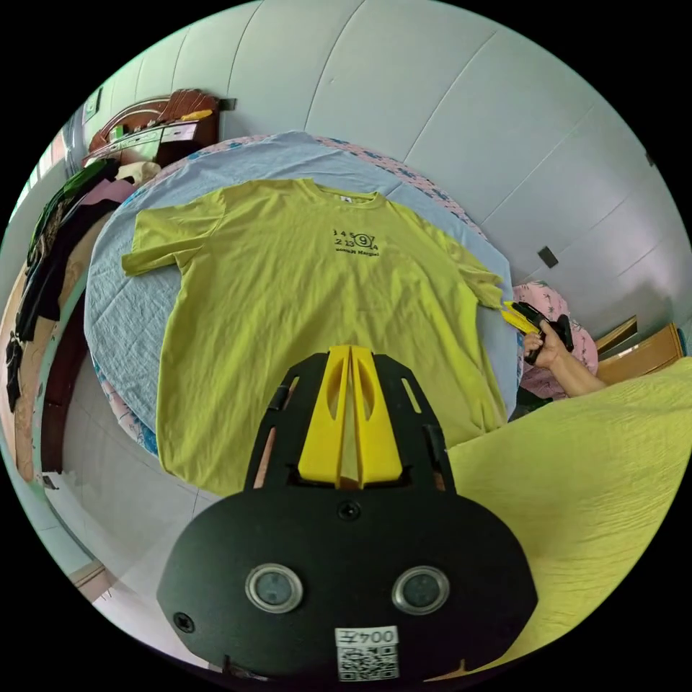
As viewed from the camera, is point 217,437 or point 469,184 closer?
point 217,437

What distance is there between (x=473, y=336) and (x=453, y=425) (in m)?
0.196

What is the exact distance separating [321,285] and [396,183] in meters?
0.641

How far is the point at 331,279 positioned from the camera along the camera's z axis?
34.4 cm

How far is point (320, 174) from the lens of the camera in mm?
482

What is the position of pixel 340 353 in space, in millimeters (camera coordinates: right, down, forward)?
(-5, 1, 113)

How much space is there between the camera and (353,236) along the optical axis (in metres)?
0.404

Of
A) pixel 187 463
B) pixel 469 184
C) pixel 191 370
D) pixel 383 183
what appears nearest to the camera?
pixel 187 463

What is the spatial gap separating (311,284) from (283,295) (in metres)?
0.051

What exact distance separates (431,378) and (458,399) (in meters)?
0.075

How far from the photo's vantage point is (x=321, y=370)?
0.328ft

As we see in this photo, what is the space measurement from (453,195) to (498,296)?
78.5 centimetres

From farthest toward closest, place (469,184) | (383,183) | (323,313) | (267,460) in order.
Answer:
(469,184) > (383,183) > (323,313) > (267,460)

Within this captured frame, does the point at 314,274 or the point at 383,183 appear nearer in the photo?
the point at 314,274

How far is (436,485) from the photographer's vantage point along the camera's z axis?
5.6 cm

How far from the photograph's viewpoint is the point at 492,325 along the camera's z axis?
1.549ft

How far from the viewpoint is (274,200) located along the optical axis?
376mm

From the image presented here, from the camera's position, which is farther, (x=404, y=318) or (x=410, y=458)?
(x=404, y=318)

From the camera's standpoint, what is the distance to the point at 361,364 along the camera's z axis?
0.109m

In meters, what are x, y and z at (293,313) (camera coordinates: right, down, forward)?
(-0.086, -0.057, 0.299)

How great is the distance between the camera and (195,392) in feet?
0.719

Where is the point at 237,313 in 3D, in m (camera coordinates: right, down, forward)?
(-0.167, -0.057, 0.274)

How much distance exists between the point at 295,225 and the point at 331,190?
8.28 inches
